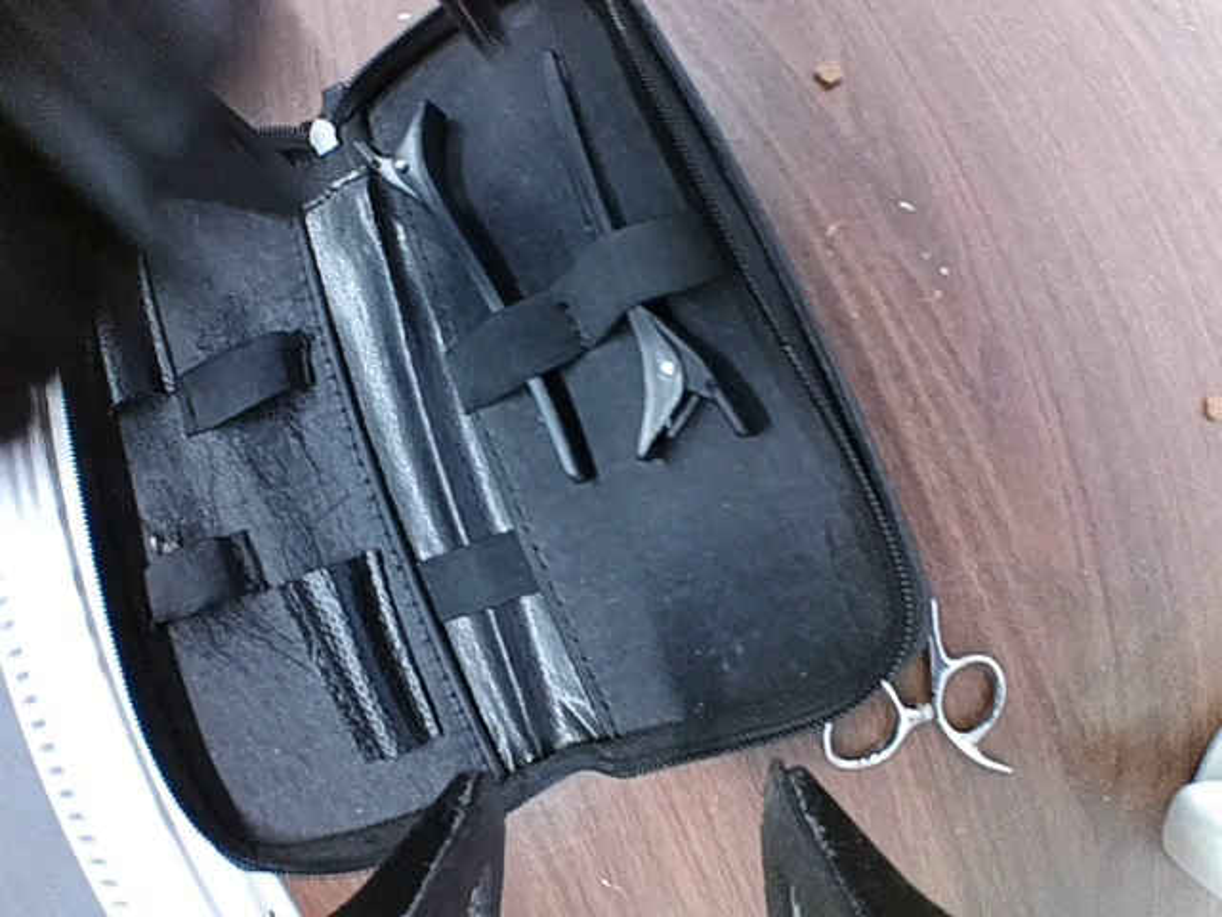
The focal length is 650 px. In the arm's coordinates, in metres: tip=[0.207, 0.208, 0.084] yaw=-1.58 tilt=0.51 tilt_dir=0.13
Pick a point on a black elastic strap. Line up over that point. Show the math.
Black elastic strap: pixel (659, 258)
Spot straight below the gripper: (650, 693)
Offset right in the picture ≈ 0.005 m
Offset up in the picture ≈ 0.104 m
Picture right, in the arm's axes = (cos(yaw), sin(yaw)) = (cos(-1.58), sin(-1.58)) = (-0.009, -1.000)
Picture up, in the arm's axes = (-sin(yaw), cos(yaw)) = (1.000, -0.009)
Move = offset right × picture right + offset up × picture up = 0.005 × (-0.009, -1.000) + 0.104 × (1.000, -0.009) = (0.104, -0.006) m
Goal = tip + move = (0.207, 0.208) + (0.104, -0.006) = (0.311, 0.202) m
Length of the move = √(0.104² + (-0.006)²) = 0.104 m
Lined up to begin with (within 0.02 m)? 0.104 ≥ 0.02, so no
